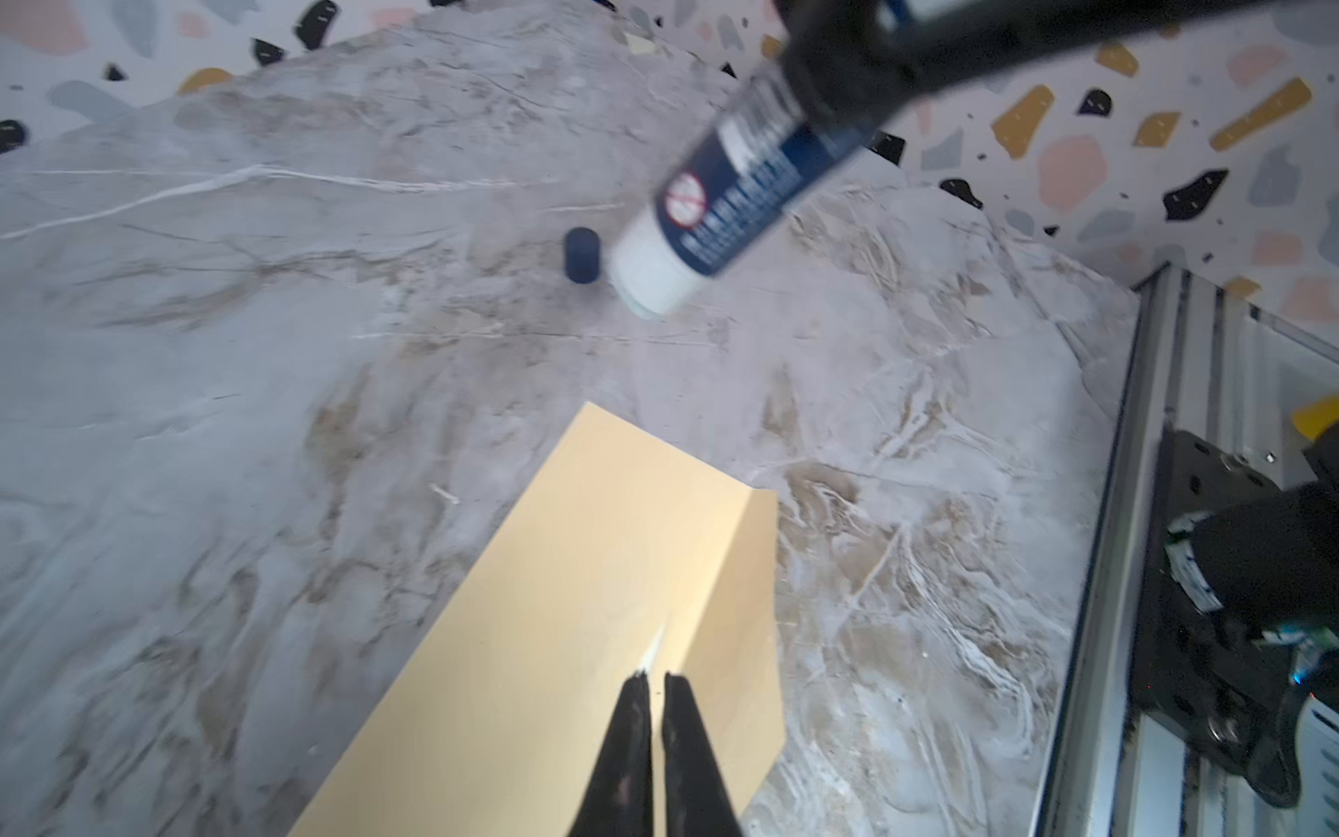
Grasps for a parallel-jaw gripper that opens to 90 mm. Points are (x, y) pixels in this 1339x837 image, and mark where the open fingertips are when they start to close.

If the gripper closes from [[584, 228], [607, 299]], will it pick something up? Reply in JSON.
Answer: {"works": true}

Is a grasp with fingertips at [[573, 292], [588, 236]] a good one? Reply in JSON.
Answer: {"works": true}

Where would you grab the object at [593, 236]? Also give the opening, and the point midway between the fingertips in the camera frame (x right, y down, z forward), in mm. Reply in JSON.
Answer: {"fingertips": [[554, 241], [623, 270]], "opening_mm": 54, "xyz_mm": [-51, -122, 332]}

